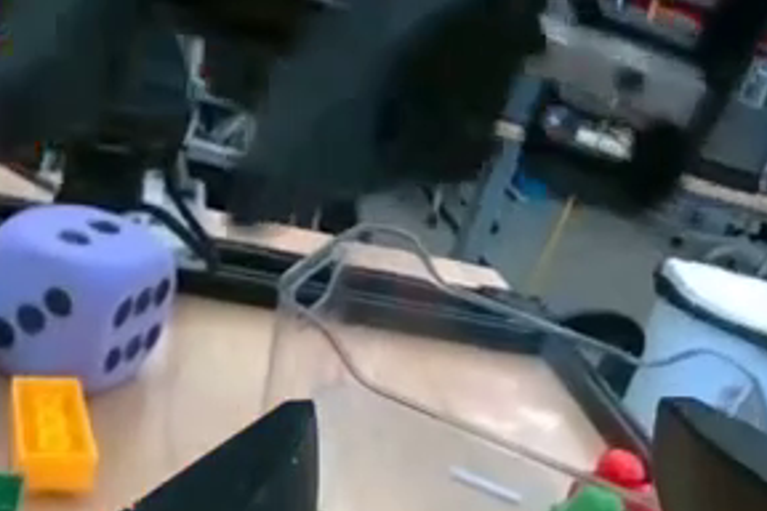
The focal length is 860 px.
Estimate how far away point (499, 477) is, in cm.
39.1
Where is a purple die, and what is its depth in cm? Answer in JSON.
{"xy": [73, 283], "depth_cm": 43.1}
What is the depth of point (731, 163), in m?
2.613
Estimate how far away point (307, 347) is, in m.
0.401
